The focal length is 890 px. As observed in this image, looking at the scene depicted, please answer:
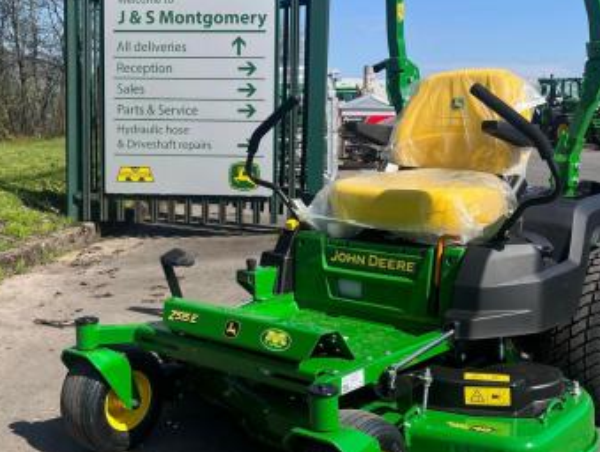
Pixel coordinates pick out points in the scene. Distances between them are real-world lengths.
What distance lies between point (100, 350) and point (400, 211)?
1.37 meters

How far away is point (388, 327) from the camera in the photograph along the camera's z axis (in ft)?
12.4

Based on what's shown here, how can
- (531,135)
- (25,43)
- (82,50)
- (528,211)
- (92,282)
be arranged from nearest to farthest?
(531,135) < (528,211) < (92,282) < (82,50) < (25,43)

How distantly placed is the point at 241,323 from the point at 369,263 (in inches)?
30.4

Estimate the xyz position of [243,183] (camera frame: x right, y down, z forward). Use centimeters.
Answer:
(-56, -42, 888)

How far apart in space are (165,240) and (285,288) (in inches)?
202

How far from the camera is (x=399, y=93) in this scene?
16.5 feet

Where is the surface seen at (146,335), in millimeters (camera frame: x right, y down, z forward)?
(-631, 449, 3650)

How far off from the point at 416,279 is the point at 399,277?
0.30ft

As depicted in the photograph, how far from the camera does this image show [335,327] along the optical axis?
3771mm

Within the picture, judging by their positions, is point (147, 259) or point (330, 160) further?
point (330, 160)

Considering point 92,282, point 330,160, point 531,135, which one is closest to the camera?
point 531,135

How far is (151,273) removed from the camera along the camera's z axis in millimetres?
7498

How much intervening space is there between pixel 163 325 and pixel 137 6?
574 centimetres

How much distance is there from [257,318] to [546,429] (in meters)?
1.10

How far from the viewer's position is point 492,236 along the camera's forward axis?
12.1ft

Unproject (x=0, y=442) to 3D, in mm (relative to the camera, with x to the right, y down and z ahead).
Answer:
(-1292, 933, 3832)

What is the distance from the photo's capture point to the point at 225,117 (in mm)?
8843

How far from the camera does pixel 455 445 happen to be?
314cm

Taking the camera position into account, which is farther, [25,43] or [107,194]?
[25,43]

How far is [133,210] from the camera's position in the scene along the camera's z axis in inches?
378

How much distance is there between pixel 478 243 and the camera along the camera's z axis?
367cm

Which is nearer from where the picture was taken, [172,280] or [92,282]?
[172,280]
